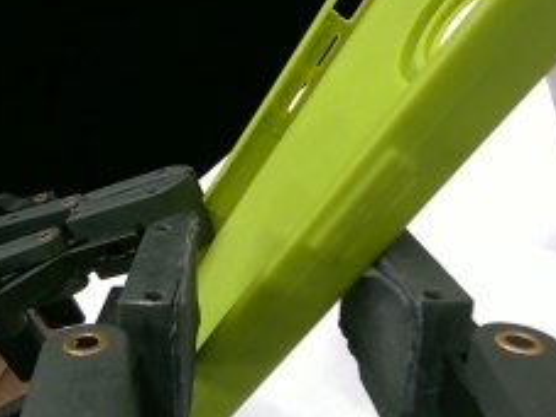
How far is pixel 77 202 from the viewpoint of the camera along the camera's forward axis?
17.2 centimetres

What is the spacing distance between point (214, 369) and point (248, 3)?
1.20 m

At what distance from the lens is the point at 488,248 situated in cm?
25.4

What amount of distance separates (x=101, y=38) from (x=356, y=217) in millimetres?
1085

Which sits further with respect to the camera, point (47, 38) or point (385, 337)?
point (47, 38)

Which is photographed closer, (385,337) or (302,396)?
(385,337)

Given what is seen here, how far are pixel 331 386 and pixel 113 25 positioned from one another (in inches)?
39.34

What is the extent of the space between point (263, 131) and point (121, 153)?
1.03 meters

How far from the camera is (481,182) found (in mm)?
289

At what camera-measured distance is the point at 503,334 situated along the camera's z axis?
0.261 ft

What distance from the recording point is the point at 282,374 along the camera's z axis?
10.16 inches

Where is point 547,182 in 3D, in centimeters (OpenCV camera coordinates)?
(12.7, -1.2, 26.7)

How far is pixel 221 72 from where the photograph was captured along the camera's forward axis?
3.965 feet

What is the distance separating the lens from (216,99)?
3.998 ft

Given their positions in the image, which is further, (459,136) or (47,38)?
(47,38)

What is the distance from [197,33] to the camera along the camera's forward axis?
1156 mm

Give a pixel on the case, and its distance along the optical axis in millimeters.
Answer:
(395, 123), 83 millimeters

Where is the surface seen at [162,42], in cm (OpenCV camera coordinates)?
(-24.6, -35.1, 111.9)
